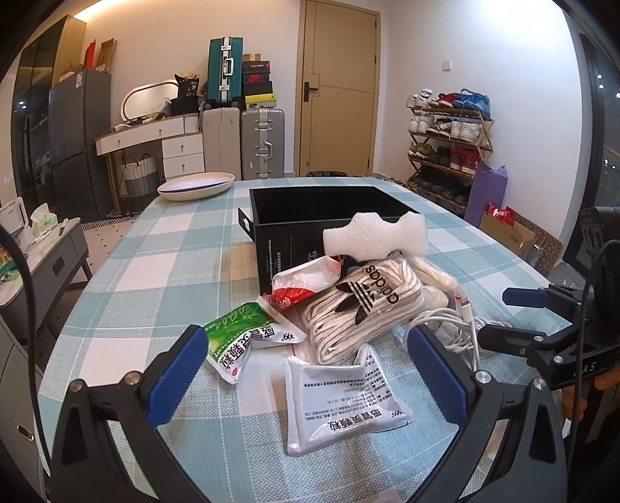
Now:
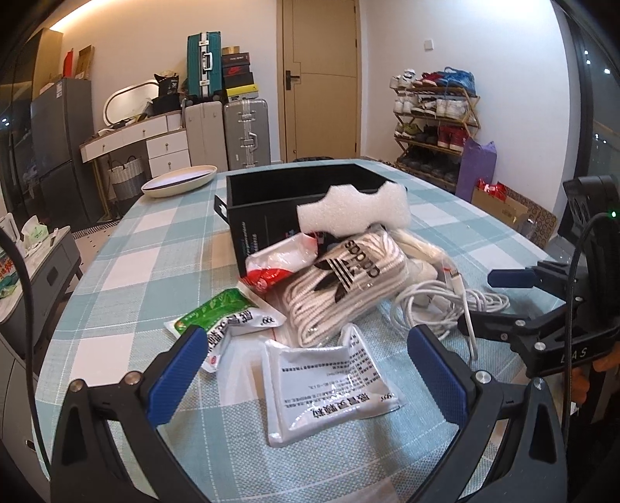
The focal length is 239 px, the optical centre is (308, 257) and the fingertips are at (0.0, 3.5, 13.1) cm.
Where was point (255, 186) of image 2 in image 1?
[281, 204]
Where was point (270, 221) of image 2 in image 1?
[295, 241]
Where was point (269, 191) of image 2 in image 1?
[295, 210]
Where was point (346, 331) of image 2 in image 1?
[363, 351]
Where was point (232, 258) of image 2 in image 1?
[251, 272]
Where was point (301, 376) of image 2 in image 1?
[320, 391]
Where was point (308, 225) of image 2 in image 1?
[333, 248]
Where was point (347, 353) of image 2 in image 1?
[363, 372]
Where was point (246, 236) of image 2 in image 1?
[271, 253]
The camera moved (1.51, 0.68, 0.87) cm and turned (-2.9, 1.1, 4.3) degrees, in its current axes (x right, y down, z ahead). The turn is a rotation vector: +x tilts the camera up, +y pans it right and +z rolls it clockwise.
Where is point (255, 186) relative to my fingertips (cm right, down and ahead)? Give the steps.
In image 1: (281, 204)
Lens distortion: too large to triangulate
Depth by eye: about 28.7 cm
Right of the camera: about -6.7 cm
Down from the camera: about -8.9 cm
From the fingertips = (right, down, depth) - fingertips = (-6.7, -8.9, 28.7) - (0.0, 3.5, 13.1) = (-6.7, -12.4, 15.6) cm
Between the fingers? no
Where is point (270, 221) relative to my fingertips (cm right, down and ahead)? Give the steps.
In image 1: (295, 241)
Lens distortion: small
With the camera's turn undone = (295, 241) rotated by (2.9, -1.1, -4.3) degrees = (289, 230)
Shift in x = 289 - 270 = 19 px
Pixels from centre = 289 - 308 = -19 px
Depth = (focal length * move right - pixels from centre * move ahead) / shift = (239 * 1.51 - (-19) * 0.87) / 19 = (360.89 - (-16.53)) / 19 = 377.42 / 19 = 19.9 cm
Right of the camera = (x - centre x) * depth / focal length = (270 - 308) * 19.9 / 239 = -3.2 cm
Down from the camera = (y - centre y) * depth / focal length = (221 - 257) * 19.9 / 239 = -3.0 cm
From the fingertips = (right, down, depth) - fingertips = (-3.2, -3.0, 19.9) - (0.0, 3.5, 13.1) = (-3.2, -6.5, 6.8) cm
Between the fingers? no
